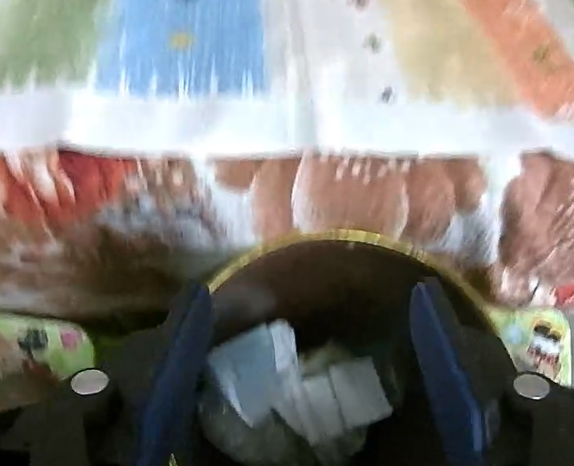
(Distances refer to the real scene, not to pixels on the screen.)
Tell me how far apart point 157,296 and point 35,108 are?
0.21 meters

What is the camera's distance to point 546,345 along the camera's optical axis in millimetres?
618

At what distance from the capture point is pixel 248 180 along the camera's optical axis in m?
0.31

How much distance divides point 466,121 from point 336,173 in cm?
11.1

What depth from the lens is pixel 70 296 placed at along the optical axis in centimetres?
44.2

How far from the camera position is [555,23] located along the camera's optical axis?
443mm

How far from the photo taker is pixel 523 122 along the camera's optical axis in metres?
0.35

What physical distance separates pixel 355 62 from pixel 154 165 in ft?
0.53

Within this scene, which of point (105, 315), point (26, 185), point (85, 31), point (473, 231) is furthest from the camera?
point (105, 315)

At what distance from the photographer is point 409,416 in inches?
17.09

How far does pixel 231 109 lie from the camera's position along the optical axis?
0.31 metres

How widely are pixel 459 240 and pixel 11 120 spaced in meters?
0.33

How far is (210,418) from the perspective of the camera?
1.359ft

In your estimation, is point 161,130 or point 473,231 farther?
point 473,231

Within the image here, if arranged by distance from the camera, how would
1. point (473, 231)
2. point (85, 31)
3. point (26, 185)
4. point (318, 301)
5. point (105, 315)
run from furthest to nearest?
point (105, 315) > point (318, 301) > point (473, 231) > point (85, 31) > point (26, 185)

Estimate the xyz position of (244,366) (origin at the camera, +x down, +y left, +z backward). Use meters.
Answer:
(0.110, 0.035, -0.393)

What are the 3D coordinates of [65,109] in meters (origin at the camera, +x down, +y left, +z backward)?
(-0.076, 0.143, -0.284)

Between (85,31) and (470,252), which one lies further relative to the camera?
(470,252)

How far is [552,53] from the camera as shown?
1.362ft

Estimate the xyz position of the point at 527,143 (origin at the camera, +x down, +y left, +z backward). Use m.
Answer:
(-0.065, -0.185, -0.341)

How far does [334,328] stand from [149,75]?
0.30m

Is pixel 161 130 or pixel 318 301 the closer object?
pixel 161 130

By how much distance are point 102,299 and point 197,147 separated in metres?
0.23
